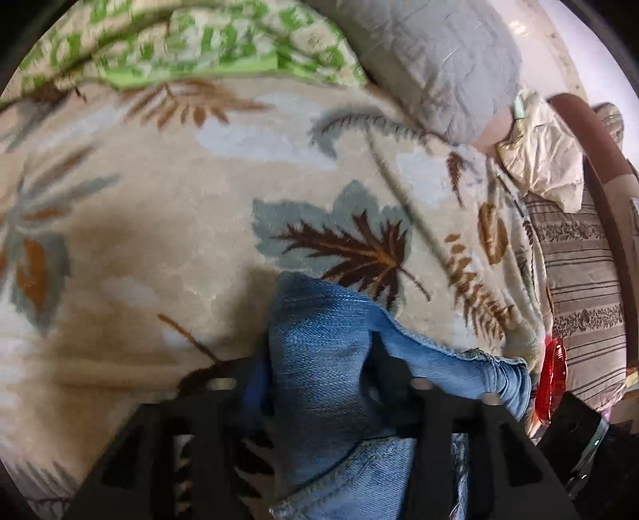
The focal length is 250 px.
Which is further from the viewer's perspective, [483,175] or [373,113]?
[483,175]

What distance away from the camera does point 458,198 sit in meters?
0.290

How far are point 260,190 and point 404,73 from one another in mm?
271

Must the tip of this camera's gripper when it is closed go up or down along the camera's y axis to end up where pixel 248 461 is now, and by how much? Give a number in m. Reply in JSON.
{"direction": "down", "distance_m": 0.066}

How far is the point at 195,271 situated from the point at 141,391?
0.070 m

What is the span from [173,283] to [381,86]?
380 mm

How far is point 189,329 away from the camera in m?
0.110

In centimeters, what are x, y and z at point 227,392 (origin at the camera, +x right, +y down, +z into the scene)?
(-3.1, 4.0, 7.3)

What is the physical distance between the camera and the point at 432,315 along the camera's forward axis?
7.78 inches

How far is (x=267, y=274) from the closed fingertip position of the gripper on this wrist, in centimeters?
4.7

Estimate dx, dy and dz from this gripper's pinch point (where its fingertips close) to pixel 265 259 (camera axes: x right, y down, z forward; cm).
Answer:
(-3.1, -4.4, 1.2)

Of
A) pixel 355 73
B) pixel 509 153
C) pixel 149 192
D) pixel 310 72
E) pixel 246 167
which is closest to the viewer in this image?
pixel 149 192

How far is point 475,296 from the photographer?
0.777 feet

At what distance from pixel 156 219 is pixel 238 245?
0.171 feet

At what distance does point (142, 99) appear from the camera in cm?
12.2

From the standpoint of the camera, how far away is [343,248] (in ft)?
0.562

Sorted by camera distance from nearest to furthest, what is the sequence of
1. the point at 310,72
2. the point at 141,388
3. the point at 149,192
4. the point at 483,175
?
1. the point at 141,388
2. the point at 149,192
3. the point at 310,72
4. the point at 483,175

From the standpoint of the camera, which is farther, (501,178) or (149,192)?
(501,178)

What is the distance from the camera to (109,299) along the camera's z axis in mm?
92

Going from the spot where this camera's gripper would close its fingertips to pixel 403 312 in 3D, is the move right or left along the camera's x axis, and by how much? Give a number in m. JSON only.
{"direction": "right", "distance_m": 0.066}

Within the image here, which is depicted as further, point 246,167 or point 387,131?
point 387,131

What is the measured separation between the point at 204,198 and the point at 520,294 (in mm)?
391

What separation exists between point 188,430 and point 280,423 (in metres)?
0.042

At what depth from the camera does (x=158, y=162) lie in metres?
0.123

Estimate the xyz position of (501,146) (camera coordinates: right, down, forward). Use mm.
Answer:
(473, -334, 439)

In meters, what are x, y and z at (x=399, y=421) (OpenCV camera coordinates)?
(0.027, 0.049, 0.069)

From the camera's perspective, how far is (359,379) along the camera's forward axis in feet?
0.318
